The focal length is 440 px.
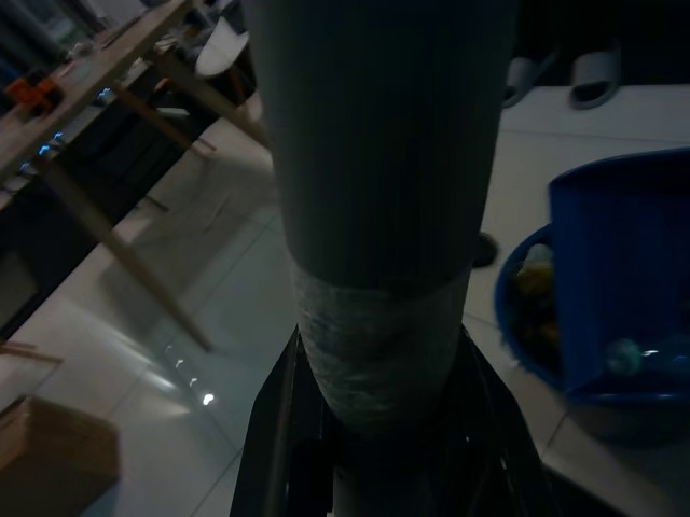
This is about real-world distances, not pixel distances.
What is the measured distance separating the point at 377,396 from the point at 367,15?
47mm

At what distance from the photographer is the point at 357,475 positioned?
7.3cm

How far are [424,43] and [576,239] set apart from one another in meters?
0.523

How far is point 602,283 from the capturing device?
1.568 ft

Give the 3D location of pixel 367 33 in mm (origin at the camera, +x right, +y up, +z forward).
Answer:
(2, 23, 44)

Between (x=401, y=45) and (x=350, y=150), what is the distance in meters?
0.013

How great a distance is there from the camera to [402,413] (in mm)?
64

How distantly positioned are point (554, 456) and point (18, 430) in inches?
46.65

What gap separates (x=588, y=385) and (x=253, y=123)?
105.0 centimetres

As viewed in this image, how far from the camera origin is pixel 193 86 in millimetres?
1108

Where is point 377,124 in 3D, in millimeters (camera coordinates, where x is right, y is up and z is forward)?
(3, 15, 50)

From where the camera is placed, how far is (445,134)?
0.171 ft

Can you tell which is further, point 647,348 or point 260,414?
point 647,348

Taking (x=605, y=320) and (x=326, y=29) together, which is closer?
(x=326, y=29)

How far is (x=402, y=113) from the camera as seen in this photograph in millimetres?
50

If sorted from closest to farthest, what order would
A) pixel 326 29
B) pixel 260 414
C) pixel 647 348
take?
pixel 326 29, pixel 260 414, pixel 647 348

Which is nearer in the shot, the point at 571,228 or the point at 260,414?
the point at 260,414

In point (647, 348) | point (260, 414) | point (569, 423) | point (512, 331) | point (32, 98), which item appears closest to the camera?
point (260, 414)

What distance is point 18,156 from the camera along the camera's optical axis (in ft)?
2.953

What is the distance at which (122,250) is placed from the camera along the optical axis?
1110 mm

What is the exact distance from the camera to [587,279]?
1.582ft

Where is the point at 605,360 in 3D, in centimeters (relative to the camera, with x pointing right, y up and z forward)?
(25.9, -10.3, 43.8)

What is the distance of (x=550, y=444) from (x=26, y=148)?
1.166 meters
